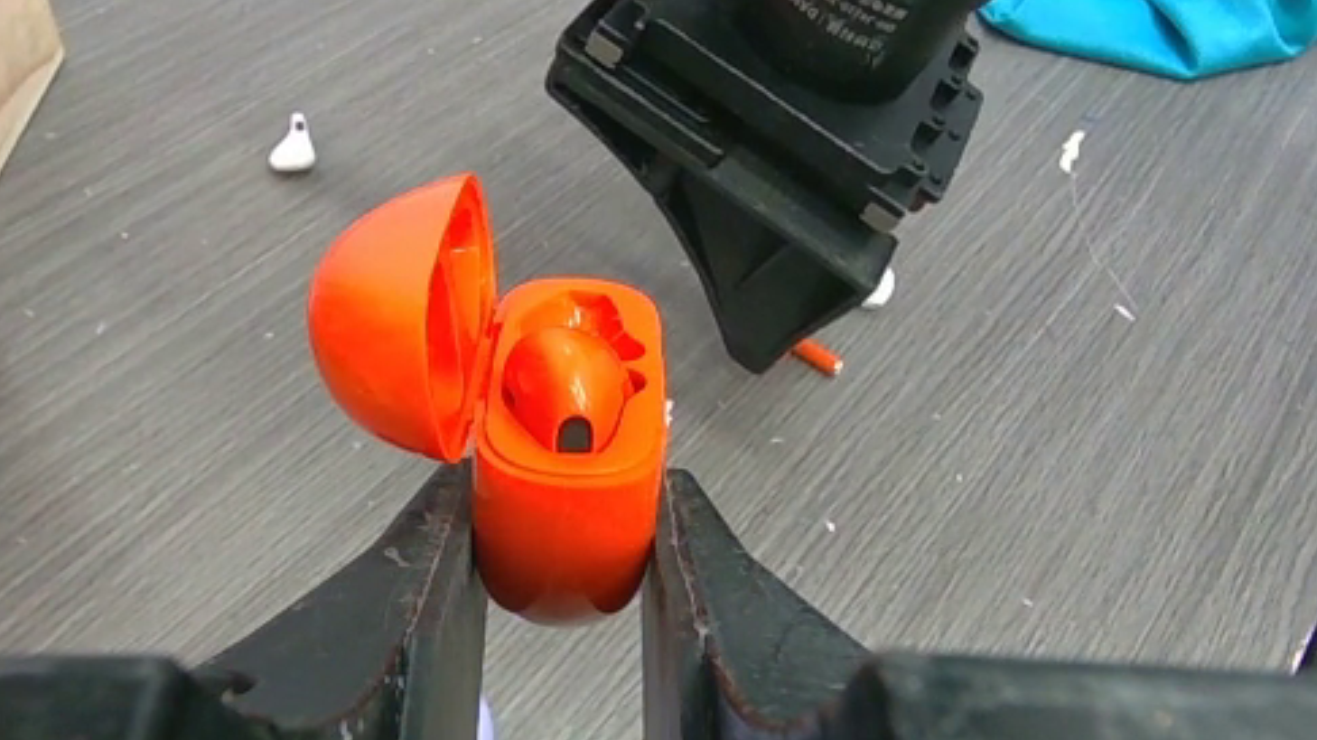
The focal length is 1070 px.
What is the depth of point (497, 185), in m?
0.40
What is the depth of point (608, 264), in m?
0.38
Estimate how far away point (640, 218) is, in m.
0.40
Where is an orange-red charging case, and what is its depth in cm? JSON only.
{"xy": [543, 380], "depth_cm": 10.8}
